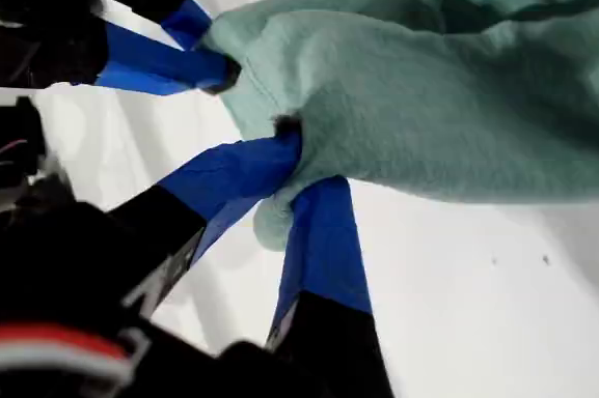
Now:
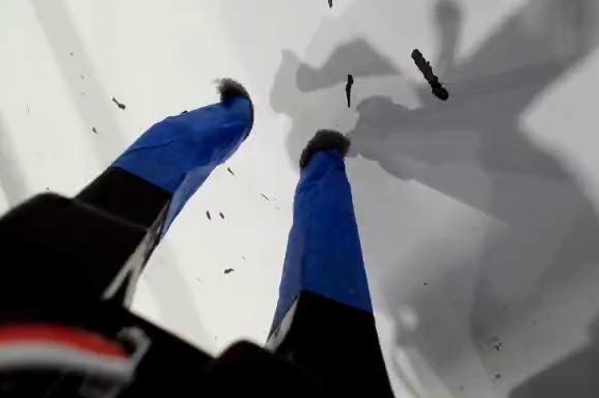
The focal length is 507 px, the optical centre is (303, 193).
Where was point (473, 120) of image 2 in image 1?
out of view
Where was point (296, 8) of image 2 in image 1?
out of view
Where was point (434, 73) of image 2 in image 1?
out of view
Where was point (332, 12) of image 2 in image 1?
out of view
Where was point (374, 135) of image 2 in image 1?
out of view
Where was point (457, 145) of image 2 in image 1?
out of view
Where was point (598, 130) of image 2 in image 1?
out of view
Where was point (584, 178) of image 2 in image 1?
out of view
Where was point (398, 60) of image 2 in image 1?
out of view
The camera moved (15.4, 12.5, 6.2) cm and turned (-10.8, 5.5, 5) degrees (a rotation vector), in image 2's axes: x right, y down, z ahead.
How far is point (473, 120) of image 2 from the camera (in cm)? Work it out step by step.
Same point in image 1: out of view, so can't triangulate
Depth by eye ≈ 14.7 cm
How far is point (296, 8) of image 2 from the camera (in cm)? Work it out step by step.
Same point in image 1: out of view, so can't triangulate
Depth by eye ≈ 17.5 cm
